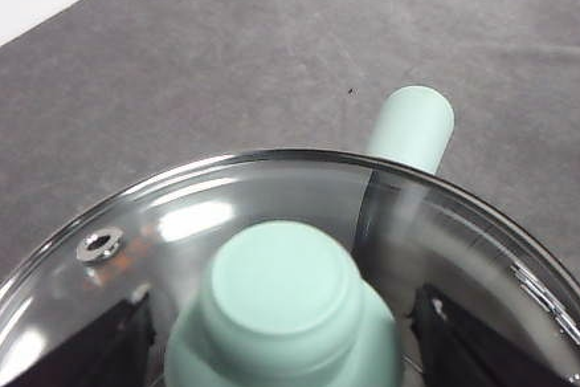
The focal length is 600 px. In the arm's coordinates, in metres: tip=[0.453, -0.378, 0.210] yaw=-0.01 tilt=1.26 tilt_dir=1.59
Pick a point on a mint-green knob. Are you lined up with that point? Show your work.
Mint-green knob: at (286, 362)
Where the gripper would land if lowered vertically: (288, 306)
Error right in the image ≈ 0.000 m
Error up in the image ≈ -0.018 m
Image right, in the arm's axes = (cos(yaw), sin(yaw)) = (cos(-0.01), sin(-0.01)) = (1.000, -0.010)
Image up, in the arm's axes = (-sin(yaw), cos(yaw)) = (0.010, 1.000)
Move = error right × image right + error up × image up = 0.000 × (1.000, -0.010) + (-0.018) × (0.010, 1.000) = (0.000, -0.018) m
New position = tip + move = (0.453, -0.378) + (0.000, -0.018) = (0.453, -0.396) m
Length of the move = √(0.000² + (-0.018)²) = 0.018 m
Lined up (within 0.02 m)? 0.018 < 0.02, so yes
